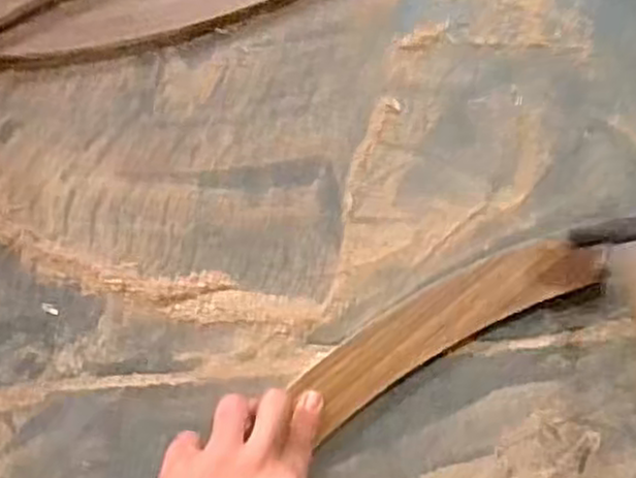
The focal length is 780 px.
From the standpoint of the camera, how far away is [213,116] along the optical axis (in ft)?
1.939

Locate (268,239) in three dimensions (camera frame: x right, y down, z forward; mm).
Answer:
(-37, 2, 584)

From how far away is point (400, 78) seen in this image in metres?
0.610

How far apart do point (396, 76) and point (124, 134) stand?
210 mm

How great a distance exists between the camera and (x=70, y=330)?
1.819ft

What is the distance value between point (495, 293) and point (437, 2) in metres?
0.228

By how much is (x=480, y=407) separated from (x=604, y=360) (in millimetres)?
104

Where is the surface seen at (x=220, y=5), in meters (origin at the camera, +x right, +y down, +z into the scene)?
(-0.073, -0.172, 0.600)

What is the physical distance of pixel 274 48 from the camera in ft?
1.969

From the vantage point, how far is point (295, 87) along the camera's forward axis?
59.8cm

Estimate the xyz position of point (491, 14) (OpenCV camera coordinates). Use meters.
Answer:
(0.133, -0.170, 0.624)

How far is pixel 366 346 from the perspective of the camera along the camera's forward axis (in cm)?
57.1

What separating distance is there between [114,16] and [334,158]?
7.63 inches

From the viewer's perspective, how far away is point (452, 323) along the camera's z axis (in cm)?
57.9

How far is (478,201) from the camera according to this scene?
0.603 m

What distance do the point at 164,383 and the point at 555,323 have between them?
0.985 ft

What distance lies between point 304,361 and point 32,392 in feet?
0.650

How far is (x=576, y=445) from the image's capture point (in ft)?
1.926
